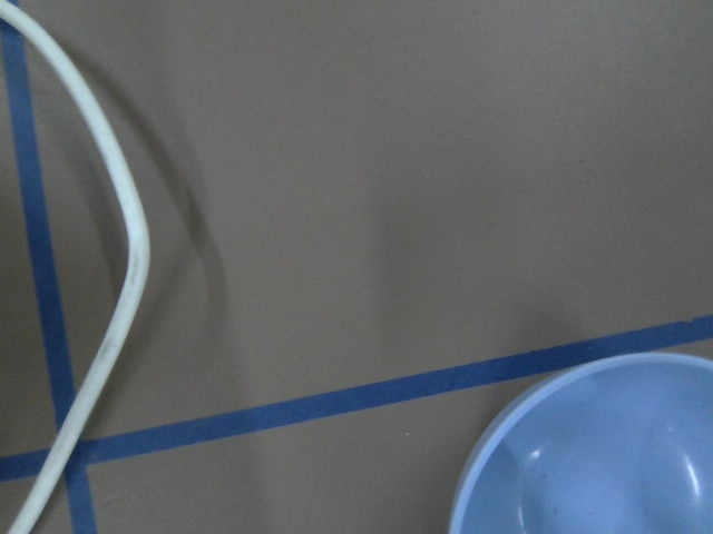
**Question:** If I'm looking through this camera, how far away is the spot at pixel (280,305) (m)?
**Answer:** approximately 0.220 m

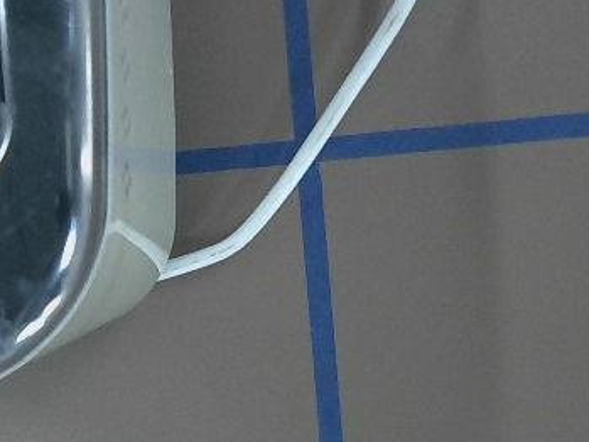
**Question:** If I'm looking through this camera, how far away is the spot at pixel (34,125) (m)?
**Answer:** approximately 0.148 m

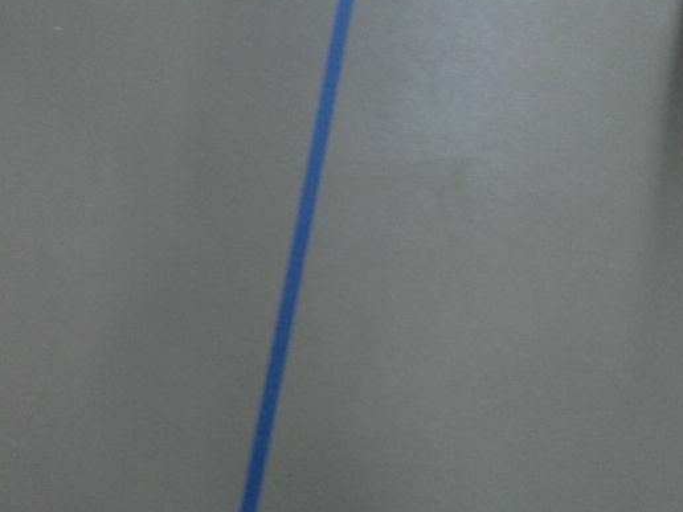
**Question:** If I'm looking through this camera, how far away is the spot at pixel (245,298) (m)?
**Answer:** approximately 0.376 m

